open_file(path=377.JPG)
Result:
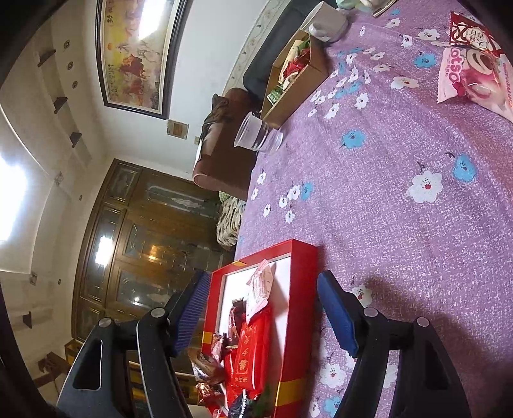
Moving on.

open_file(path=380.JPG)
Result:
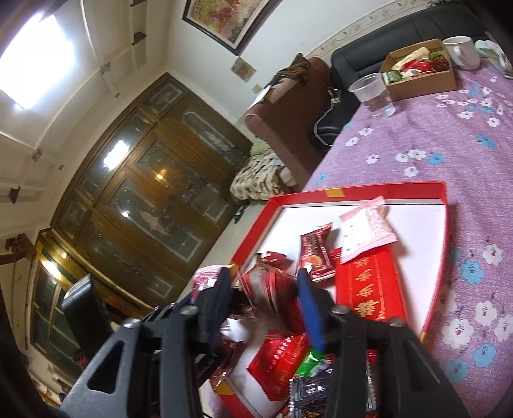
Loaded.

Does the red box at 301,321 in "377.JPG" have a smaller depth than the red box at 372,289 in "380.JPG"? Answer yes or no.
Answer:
no
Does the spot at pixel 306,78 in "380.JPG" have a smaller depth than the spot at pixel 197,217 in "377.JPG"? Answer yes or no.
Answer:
yes
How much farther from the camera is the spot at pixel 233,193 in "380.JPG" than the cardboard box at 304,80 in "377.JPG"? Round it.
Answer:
2.5 m
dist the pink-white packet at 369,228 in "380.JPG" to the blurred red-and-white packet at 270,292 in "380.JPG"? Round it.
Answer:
0.1 m
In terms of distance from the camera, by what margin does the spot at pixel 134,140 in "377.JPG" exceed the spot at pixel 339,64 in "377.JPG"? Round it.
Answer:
2.2 m
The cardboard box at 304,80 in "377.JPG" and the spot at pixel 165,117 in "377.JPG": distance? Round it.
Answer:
2.4 m
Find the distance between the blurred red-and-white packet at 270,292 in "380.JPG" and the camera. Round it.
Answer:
0.1 m
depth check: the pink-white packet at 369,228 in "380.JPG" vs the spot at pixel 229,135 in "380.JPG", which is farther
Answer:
the spot at pixel 229,135 in "380.JPG"
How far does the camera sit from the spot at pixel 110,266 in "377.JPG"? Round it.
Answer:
2.4 m
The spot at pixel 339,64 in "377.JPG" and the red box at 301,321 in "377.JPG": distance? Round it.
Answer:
0.3 m
